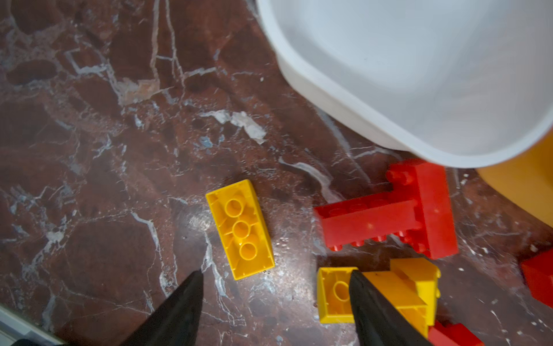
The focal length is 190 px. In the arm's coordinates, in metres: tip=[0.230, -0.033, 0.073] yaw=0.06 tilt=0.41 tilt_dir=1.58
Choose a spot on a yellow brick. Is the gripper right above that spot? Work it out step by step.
Yellow brick: pixel (240, 229)
Where the gripper would land: (272, 238)
Error right in the picture ≈ -0.022 m
Error up in the picture ≈ 0.009 m
Picture right, in the arm's axes = (cos(yaw), sin(yaw)) = (cos(0.06), sin(0.06)) = (0.998, 0.060)
Picture up, in the arm's axes = (-sin(yaw), cos(yaw)) = (-0.060, 0.998)
Move = error right × picture right + error up × picture up = -0.022 × (0.998, 0.060) + 0.009 × (-0.060, 0.998) = (-0.022, 0.008) m
New position = tip + move = (0.230, -0.033) + (-0.022, 0.008) = (0.208, -0.025) m
Distance to move = √((-0.022)² + 0.008²) = 0.023 m
Lined up (within 0.02 m)? 0.023 ≥ 0.02, so no
